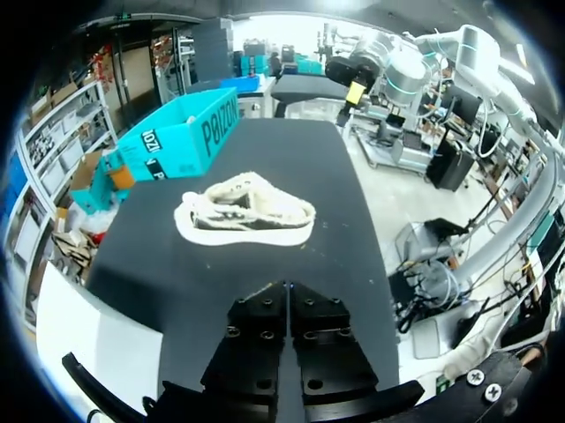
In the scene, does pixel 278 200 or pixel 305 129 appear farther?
pixel 305 129

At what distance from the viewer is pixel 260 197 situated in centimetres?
33.0

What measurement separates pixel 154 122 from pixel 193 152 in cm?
32.9

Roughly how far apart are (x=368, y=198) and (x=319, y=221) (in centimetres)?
125.5

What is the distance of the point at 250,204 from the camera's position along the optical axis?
1.037 ft

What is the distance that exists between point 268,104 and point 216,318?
1.45m

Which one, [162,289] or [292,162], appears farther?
[292,162]

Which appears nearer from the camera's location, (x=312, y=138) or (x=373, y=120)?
(x=312, y=138)

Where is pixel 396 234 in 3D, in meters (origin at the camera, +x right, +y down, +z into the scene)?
(0.815, 0.136, 1.221)

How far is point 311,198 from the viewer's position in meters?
0.41

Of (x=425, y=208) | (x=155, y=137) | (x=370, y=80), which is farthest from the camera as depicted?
(x=425, y=208)

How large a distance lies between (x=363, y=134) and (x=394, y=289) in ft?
6.41

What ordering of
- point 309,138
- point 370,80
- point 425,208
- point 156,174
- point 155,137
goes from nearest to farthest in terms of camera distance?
point 370,80, point 155,137, point 156,174, point 309,138, point 425,208

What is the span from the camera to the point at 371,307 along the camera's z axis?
25.7 centimetres

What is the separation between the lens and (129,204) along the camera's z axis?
1.284ft

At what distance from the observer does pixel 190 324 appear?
0.23m

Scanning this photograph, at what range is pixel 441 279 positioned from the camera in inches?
27.87

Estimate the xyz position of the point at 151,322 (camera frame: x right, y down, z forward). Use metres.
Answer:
(-0.235, 0.184, 0.219)

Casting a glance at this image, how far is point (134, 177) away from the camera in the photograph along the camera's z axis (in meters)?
0.44

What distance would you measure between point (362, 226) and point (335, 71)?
35.0 centimetres

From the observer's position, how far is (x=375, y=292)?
10.77 inches

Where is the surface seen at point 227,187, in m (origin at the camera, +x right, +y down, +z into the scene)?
(-0.103, -0.050, 0.305)

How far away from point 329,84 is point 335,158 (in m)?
1.49
